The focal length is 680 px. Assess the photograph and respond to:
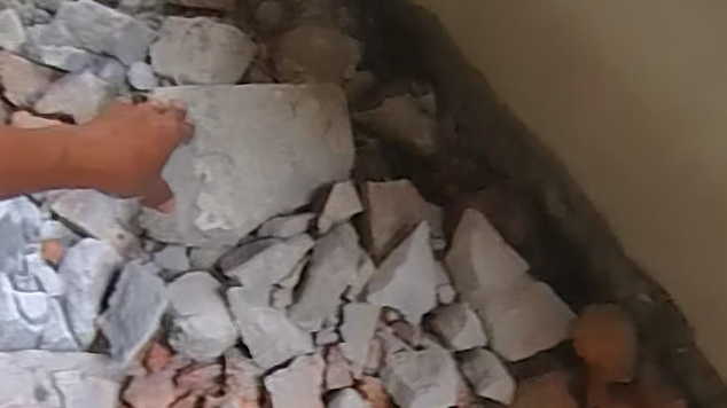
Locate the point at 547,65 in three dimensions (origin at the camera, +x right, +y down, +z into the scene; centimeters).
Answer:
(18.8, -14.1, 69.6)

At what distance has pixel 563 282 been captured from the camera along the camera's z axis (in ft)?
2.448

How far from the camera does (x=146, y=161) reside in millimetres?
545

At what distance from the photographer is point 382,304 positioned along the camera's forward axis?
0.670 m

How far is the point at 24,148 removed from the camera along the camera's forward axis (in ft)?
1.464

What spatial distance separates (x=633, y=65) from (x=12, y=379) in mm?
664

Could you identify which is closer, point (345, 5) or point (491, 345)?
point (491, 345)

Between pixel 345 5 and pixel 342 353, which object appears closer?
pixel 342 353

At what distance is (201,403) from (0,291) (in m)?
0.223

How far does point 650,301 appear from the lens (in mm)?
653

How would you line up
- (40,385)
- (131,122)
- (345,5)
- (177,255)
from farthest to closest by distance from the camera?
1. (345,5)
2. (177,255)
3. (40,385)
4. (131,122)

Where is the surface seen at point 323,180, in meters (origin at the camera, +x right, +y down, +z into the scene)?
(-0.041, -0.024, 0.699)

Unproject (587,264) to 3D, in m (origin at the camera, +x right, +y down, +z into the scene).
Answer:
(0.236, 0.063, 0.716)

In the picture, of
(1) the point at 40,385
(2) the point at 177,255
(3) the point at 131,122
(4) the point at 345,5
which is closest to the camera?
(3) the point at 131,122

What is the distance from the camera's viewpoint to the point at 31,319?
2.138 feet

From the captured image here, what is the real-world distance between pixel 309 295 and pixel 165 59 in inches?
12.26

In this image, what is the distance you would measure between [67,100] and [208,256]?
230 mm

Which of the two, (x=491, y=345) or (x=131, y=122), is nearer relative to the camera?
(x=131, y=122)

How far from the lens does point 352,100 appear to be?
2.692ft

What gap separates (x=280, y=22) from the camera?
2.711 feet

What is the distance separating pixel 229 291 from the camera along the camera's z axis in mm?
668

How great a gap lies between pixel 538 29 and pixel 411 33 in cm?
15.8

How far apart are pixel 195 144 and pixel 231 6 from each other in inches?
8.76
